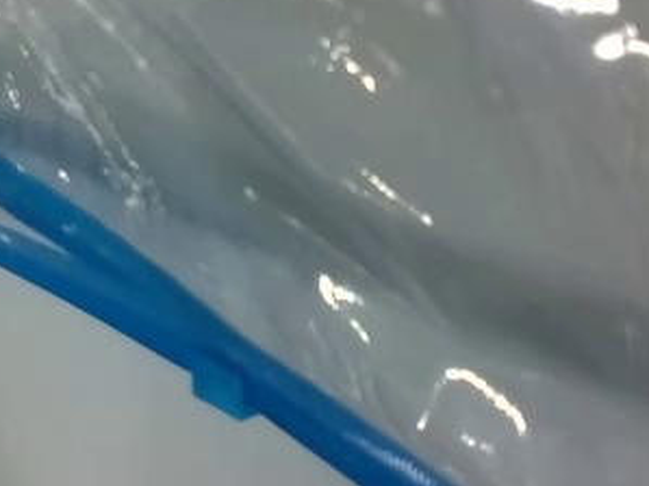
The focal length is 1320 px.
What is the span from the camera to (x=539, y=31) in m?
0.141

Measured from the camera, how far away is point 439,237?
6.28 inches

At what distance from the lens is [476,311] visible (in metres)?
0.159

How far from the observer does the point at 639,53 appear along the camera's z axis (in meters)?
0.132

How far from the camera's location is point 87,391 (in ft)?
0.841

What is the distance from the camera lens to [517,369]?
6.16 inches

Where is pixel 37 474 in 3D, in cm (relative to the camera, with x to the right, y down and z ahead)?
(-6.3, 5.1, 28.8)

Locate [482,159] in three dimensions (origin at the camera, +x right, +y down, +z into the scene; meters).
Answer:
(0.018, -0.010, 0.152)

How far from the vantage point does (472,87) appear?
0.493 ft

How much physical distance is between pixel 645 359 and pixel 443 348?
0.099 feet

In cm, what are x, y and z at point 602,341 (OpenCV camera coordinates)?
(3.0, 1.0, 14.5)

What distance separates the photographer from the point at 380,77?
0.161 m

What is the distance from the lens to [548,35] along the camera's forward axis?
0.140 metres

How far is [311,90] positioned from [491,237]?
0.034 meters
